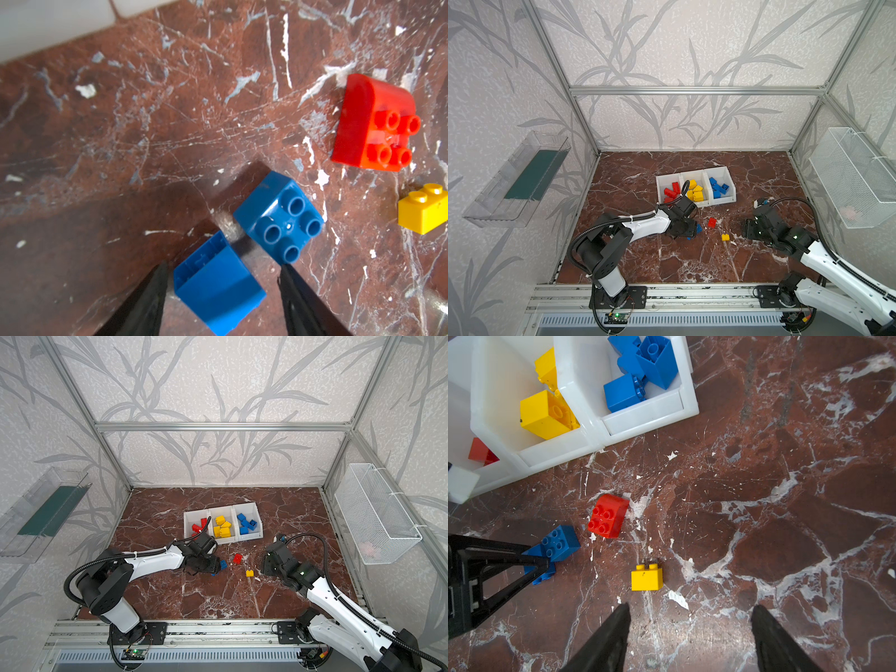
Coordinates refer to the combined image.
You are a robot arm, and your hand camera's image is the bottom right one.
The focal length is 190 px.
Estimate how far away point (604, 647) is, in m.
0.07
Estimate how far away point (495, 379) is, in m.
0.23
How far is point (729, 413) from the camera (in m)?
0.23
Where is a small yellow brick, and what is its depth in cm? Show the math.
Location: (646, 577)
Edges: (631, 576), (663, 576)
Span in pixels = 663 - 631 = 32 px
True span ≈ 3.5 cm
Depth = focal length * true span / span in pixels = 190 * 3.5 / 32 = 20.8 cm
